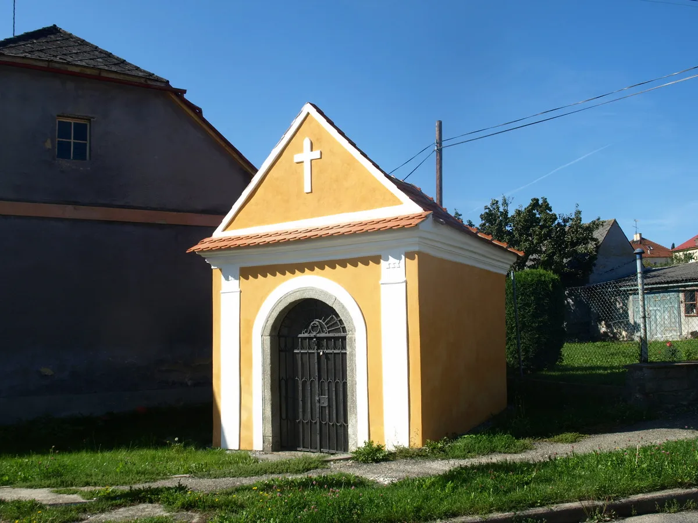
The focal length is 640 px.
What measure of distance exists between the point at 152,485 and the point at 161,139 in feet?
29.3

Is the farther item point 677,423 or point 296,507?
point 677,423

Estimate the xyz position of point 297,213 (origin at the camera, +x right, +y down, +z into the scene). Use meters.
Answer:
(-0.79, -0.74, 9.80)

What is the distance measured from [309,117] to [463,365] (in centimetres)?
443

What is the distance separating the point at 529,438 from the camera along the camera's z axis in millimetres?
8695

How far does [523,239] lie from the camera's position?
91.9 feet

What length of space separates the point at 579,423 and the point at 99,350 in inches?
359

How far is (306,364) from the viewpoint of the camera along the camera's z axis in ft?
31.4

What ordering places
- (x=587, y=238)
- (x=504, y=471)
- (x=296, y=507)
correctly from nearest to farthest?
(x=296, y=507) → (x=504, y=471) → (x=587, y=238)

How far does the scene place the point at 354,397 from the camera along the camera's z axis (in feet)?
29.1

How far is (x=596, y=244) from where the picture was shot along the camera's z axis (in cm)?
2798

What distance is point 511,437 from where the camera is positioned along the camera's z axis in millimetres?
8461

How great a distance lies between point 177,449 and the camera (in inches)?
381

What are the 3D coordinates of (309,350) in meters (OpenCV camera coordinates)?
(-0.59, 1.34, 9.55)

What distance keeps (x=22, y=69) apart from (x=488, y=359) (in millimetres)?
10476

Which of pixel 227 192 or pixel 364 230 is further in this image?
pixel 227 192

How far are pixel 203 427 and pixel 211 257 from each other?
364 centimetres

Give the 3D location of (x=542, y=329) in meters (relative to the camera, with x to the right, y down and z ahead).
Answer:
(4.79, 1.68, 15.84)

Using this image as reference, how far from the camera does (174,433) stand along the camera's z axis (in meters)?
11.6

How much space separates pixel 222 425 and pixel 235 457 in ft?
5.24

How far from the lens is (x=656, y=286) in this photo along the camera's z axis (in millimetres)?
25188

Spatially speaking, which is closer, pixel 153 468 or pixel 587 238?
pixel 153 468

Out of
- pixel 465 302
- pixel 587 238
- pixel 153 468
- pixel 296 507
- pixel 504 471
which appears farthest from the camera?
pixel 587 238
